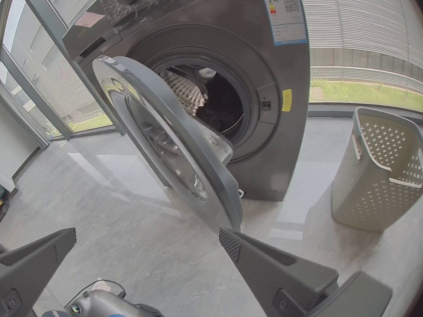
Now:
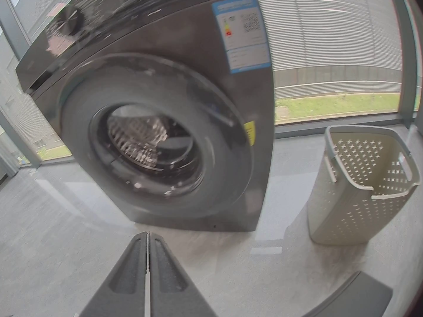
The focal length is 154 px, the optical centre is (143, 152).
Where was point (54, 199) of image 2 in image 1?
[87, 167]
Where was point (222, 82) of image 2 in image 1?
[266, 52]
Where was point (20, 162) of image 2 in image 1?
[51, 135]
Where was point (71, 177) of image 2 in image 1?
[101, 148]
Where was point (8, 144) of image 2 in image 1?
[39, 118]
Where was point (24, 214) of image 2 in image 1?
[58, 181]
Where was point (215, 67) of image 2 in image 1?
[260, 39]
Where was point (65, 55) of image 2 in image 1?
[122, 23]
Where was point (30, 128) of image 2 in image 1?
[61, 101]
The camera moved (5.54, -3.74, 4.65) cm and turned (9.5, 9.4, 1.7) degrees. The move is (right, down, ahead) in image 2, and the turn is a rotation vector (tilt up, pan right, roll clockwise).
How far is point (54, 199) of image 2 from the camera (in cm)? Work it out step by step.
In image 1: (87, 167)
Lens distortion: too large to triangulate
Depth by eye ≈ 129.9 cm
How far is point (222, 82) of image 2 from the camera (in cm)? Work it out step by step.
In image 1: (266, 52)
Lens distortion: too large to triangulate
Depth by eye ≈ 21.9 cm
